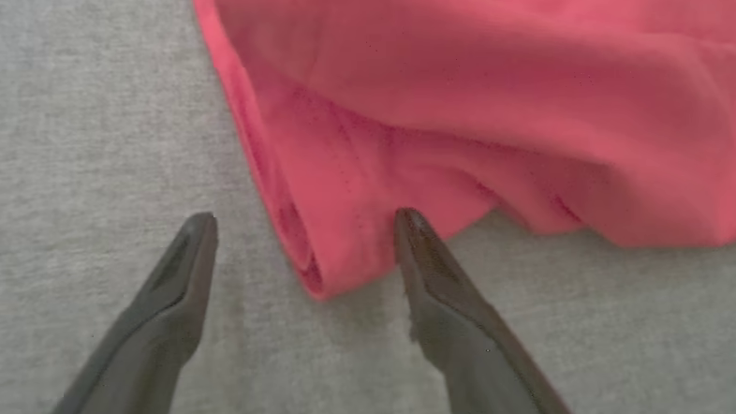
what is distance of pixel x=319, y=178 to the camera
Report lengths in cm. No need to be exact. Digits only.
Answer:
11
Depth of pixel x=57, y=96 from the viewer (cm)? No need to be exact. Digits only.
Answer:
11
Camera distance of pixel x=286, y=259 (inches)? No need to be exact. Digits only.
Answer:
5
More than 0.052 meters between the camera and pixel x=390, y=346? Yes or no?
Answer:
Yes.
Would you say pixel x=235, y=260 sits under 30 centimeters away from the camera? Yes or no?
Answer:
Yes.
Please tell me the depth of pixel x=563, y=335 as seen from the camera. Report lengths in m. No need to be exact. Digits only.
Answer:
0.13
